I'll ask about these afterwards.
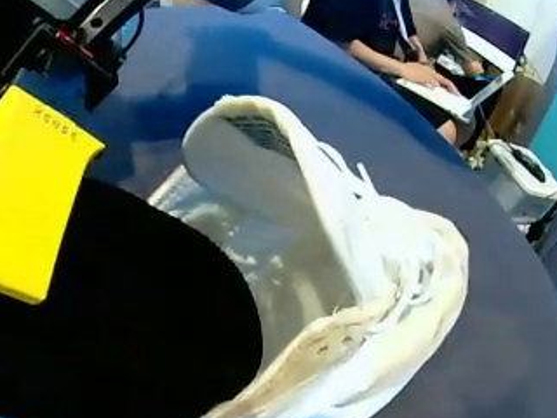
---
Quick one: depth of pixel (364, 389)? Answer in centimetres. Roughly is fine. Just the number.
15
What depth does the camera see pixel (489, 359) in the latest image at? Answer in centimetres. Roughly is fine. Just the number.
25
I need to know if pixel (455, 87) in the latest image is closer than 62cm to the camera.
no
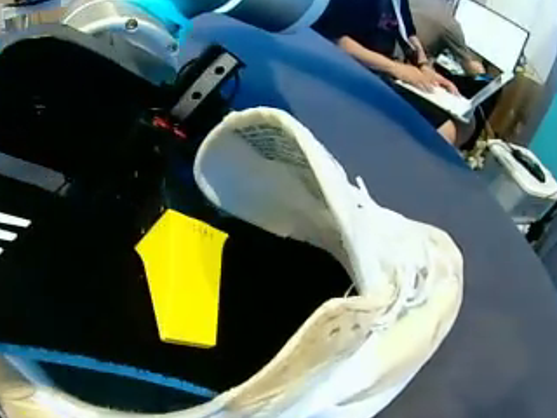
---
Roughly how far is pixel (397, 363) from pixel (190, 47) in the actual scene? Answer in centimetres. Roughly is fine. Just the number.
56
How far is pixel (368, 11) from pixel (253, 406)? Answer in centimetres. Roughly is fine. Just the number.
142
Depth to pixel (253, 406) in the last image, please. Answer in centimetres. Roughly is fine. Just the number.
10
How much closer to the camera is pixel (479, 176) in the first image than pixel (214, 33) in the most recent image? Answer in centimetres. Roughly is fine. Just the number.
19
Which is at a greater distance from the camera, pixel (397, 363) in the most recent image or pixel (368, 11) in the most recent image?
pixel (368, 11) in the most recent image
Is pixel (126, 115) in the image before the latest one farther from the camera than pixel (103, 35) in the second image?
yes
